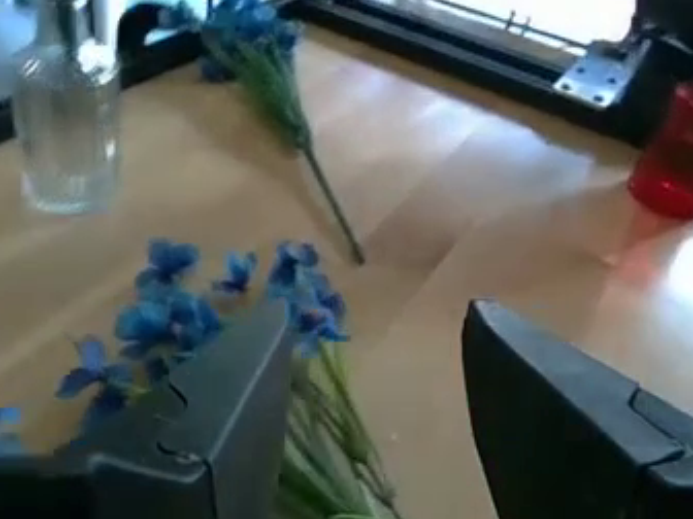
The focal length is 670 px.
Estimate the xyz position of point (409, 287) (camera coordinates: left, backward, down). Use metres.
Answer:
(-0.036, -0.398, 0.016)

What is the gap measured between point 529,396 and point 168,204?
363mm

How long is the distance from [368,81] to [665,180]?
10.19 inches

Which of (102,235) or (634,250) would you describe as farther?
(634,250)

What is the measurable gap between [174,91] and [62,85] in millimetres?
186

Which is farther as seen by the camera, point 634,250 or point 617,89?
point 617,89

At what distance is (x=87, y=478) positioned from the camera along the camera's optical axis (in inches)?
1.37

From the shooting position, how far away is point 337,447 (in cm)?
28.2

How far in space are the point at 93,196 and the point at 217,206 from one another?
0.075 metres

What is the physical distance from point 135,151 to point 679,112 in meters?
0.385

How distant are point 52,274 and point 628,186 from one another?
42.9cm

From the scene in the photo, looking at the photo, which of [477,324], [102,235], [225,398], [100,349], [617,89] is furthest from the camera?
[617,89]

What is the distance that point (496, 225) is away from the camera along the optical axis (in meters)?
0.463

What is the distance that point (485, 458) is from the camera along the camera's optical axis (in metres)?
0.093

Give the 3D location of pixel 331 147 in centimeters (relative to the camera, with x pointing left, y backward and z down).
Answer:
(1.3, -50.1, -8.5)

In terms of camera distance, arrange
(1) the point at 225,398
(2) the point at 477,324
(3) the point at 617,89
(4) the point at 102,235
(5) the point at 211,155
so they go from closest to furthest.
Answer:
(1) the point at 225,398
(2) the point at 477,324
(4) the point at 102,235
(5) the point at 211,155
(3) the point at 617,89

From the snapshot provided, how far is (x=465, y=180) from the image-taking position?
50.1cm

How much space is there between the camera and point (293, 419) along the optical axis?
287mm

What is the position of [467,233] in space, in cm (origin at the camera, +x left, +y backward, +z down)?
(-7.9, -45.0, -1.8)

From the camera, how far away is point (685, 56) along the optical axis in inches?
21.59

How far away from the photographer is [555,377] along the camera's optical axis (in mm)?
80

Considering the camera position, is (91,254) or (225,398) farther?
(91,254)

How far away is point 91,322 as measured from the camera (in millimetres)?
330
